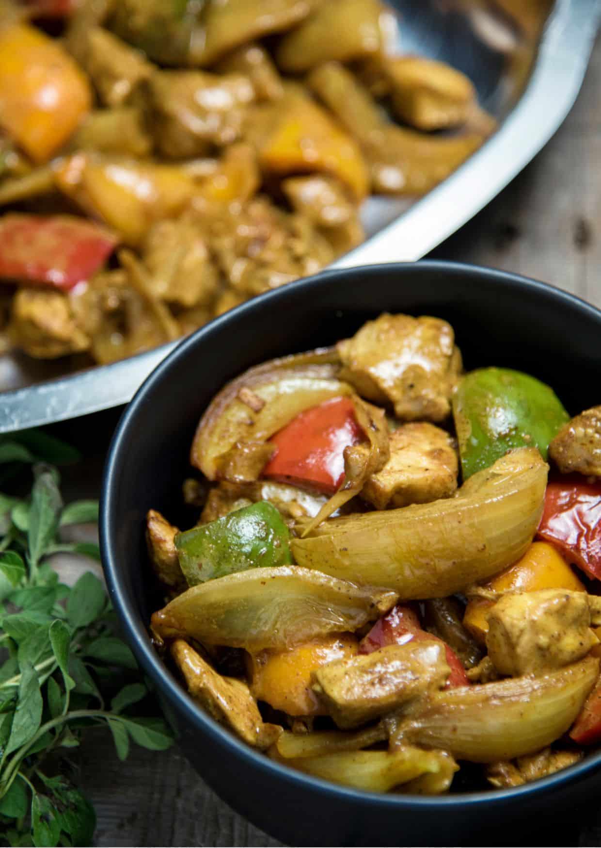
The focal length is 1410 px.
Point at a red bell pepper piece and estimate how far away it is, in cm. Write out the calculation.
Pixel: (405, 632)
Edge pixels: (376, 622), (469, 679)
Size in pixels = sqrt((469 - 376)^2 + (679 - 622)^2) = 109 px
True size ≈ 2.4 cm
Depth = focal length * true size / size in pixels = 1410 * 2.4 / 109 = 31.0 cm
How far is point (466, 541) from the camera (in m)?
0.303
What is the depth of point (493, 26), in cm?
54.2
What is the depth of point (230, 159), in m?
0.495
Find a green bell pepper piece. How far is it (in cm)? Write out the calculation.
Pixel: (234, 544)
Edge pixels: (179, 560), (287, 528)
Size in pixels = sqrt((287 - 179)^2 + (560 - 528)^2) = 113 px
True size ≈ 2.5 cm
Depth = focal length * true size / size in pixels = 1410 * 2.5 / 113 = 31.2 cm
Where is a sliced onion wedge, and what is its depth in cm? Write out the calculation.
Pixel: (438, 534)
Edge pixels: (301, 565), (543, 501)
Size in pixels = sqrt((543 - 301)^2 + (565 - 501)^2) = 250 px
True size ≈ 5.4 cm
Depth = focal length * true size / size in pixels = 1410 * 5.4 / 250 = 30.5 cm
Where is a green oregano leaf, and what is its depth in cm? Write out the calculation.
Pixel: (43, 513)
Edge pixels: (37, 564), (48, 467)
Size in pixels = sqrt((48 - 37)^2 + (564 - 467)^2) = 98 px
True size ≈ 2.7 cm
Depth = focal length * true size / size in pixels = 1410 * 2.7 / 98 = 38.8 cm
